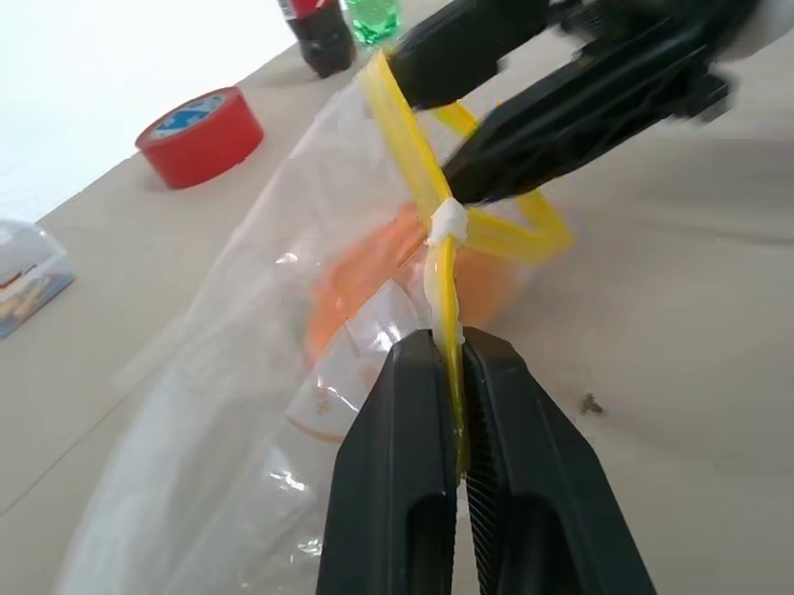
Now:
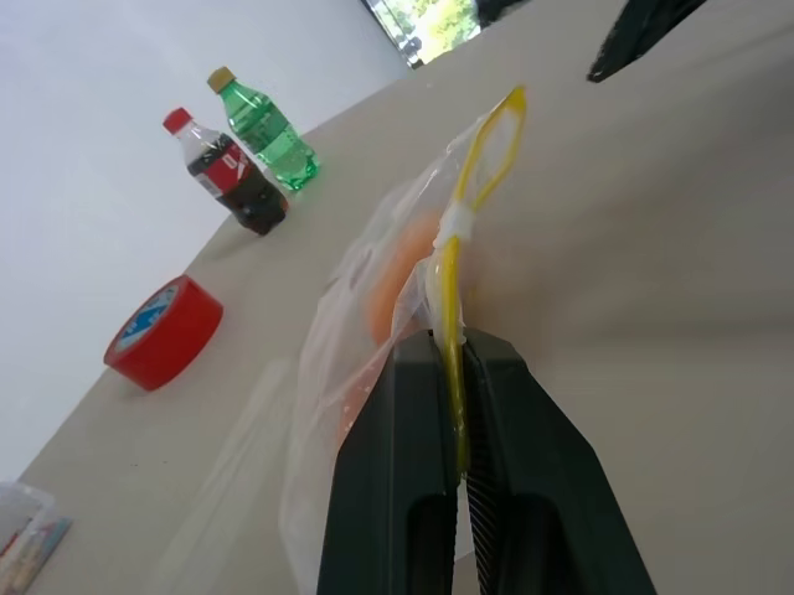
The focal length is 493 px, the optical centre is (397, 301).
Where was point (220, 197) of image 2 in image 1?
[292, 20]
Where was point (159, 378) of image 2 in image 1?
[183, 180]
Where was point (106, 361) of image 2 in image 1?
[137, 144]
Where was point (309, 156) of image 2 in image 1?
[393, 13]
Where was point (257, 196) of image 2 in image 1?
[329, 33]
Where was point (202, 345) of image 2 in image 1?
[234, 163]
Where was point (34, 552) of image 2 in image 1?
[36, 292]
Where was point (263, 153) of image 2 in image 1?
out of view
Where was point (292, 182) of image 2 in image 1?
[367, 34]
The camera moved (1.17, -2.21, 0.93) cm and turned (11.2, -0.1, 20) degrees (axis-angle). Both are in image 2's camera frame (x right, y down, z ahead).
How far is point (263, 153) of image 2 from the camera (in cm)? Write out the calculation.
Same point in image 1: out of view, so can't triangulate
Depth by eye ≈ 60.0 cm
